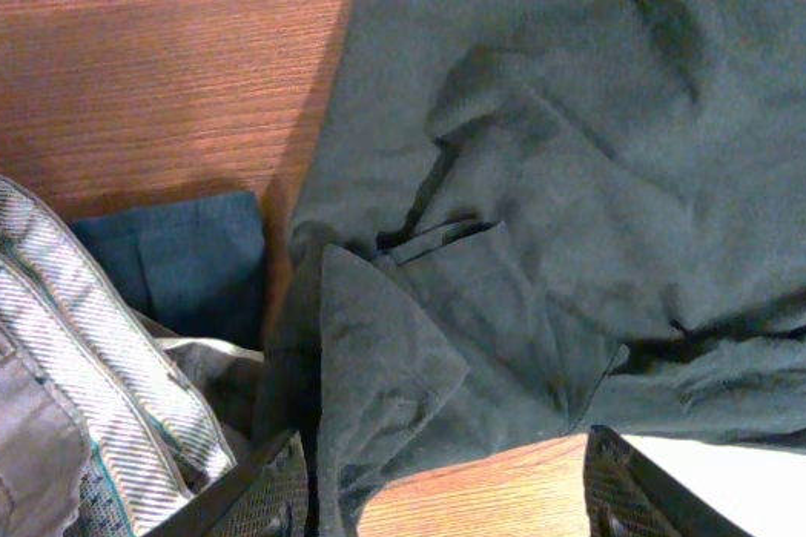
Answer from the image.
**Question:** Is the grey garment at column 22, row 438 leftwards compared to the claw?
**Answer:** Yes.

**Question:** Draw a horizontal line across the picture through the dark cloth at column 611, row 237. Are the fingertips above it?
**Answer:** No.

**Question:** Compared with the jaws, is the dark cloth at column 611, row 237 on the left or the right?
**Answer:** Right.

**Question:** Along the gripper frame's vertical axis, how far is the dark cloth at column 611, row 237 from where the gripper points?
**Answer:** Down 0.9 inches.

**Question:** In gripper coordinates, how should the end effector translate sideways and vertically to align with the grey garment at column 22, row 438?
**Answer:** Left 6.1 inches / down 2.4 inches.

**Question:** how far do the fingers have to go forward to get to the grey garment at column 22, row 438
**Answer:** 2.6 inches.

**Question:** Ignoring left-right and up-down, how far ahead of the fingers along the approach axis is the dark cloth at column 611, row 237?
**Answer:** 6.7 inches.

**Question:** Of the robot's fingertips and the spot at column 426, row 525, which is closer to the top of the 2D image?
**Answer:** The robot's fingertips.

